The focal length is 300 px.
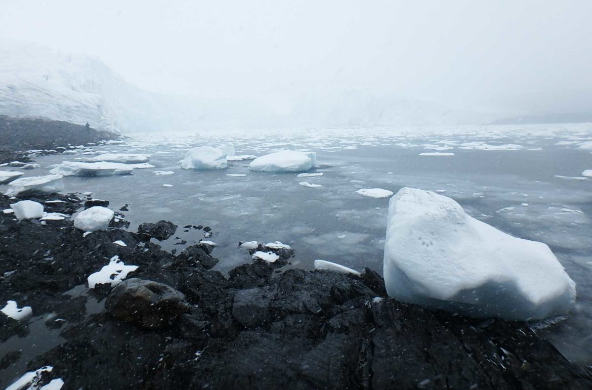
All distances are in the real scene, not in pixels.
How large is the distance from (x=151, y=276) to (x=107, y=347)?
2.70 ft

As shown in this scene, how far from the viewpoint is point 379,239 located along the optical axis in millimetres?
3969

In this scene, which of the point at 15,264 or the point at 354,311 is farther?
the point at 15,264

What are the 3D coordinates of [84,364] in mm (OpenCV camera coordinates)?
(-1370, 1100, 1931)

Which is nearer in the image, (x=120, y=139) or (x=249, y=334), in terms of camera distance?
(x=249, y=334)

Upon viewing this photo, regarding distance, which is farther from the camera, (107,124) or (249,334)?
(107,124)

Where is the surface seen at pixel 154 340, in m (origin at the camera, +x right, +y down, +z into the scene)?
(-1.01, 1.03, 2.12)

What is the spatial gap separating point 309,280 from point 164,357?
51.3 inches

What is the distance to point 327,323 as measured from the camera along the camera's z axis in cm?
221

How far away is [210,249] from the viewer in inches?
143

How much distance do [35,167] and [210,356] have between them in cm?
1082

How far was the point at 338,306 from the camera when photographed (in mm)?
2400

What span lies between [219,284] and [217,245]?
1045 millimetres

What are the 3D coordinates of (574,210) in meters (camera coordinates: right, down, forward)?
(4.68, 0.26, 5.02)

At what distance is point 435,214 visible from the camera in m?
2.55

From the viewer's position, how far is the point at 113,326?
7.31 ft

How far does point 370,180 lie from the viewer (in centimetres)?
797

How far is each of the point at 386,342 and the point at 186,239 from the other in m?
2.87

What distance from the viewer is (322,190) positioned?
6.80 meters

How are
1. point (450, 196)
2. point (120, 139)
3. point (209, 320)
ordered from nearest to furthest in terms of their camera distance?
1. point (209, 320)
2. point (450, 196)
3. point (120, 139)

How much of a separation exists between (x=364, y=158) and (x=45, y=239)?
11202mm

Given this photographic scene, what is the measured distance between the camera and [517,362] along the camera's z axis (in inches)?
72.4

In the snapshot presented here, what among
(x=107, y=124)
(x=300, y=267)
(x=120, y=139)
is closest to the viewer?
(x=300, y=267)
